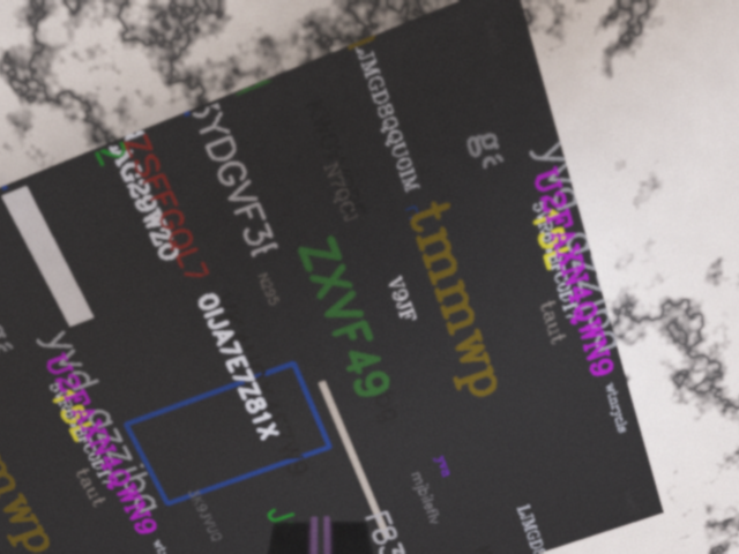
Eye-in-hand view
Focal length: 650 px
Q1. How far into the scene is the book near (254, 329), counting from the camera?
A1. approx. 0.159 metres

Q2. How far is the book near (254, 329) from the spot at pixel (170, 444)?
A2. approx. 0.039 metres

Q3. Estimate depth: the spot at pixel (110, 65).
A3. approx. 0.162 metres

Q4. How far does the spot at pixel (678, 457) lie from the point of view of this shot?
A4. approx. 0.207 metres

